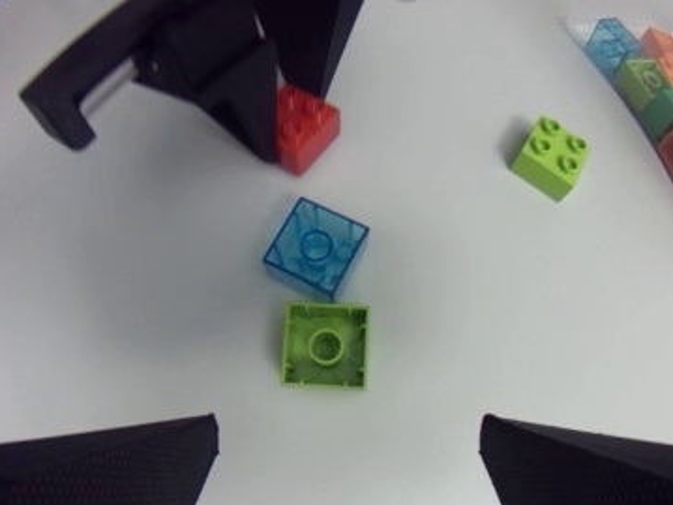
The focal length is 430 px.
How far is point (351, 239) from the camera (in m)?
0.170
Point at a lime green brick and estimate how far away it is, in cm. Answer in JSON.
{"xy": [640, 77], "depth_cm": 19.0}
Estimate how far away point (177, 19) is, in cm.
8.7
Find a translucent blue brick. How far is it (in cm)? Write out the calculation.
Location: (315, 250)
Opposite edges: (294, 288), (333, 211)
Apparent span = √((333 - 294)² + (288 - 211)²) = 86 px
Real span ≈ 3.5 cm
Distance = focal length × real span / apparent span = 430 × 3.5 / 86 = 17.5 cm
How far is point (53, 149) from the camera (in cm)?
19.7
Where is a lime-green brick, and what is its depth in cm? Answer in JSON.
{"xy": [552, 156], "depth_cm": 18.1}
